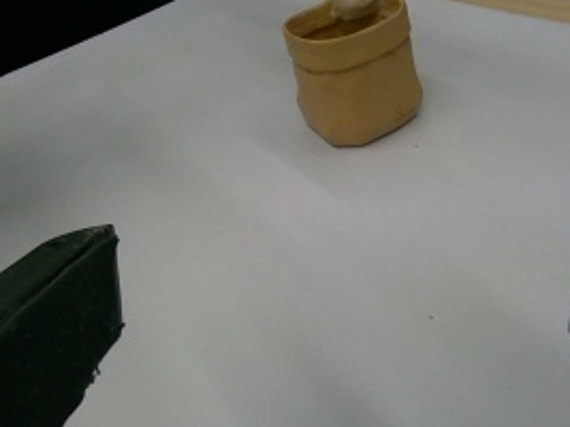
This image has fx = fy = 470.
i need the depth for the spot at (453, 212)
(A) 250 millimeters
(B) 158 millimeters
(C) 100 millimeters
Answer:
(A)
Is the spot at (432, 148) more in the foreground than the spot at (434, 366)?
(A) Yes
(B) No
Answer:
(B)
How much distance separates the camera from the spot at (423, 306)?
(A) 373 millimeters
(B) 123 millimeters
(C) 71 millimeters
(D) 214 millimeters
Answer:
(D)
